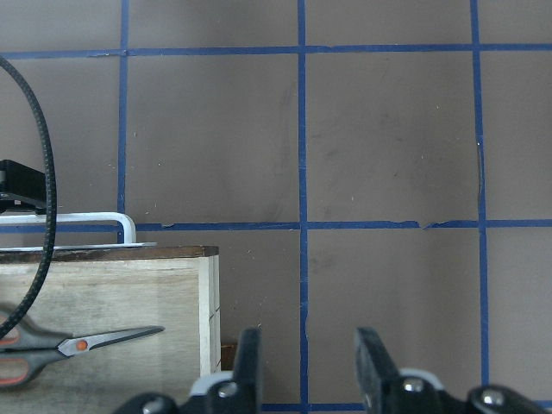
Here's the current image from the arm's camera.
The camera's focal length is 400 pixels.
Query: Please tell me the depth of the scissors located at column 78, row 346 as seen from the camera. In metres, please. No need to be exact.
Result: Roughly 0.36 m.
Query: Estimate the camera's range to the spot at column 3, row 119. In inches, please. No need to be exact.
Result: It's roughly 21 in from the lens.
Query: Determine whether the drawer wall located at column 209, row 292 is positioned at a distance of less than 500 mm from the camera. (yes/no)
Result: Yes.
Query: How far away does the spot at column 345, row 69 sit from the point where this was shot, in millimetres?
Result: Depth: 541 mm.
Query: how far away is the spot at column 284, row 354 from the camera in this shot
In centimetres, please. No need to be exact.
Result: About 53 cm from the camera.
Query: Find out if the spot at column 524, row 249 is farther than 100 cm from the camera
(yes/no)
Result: No.
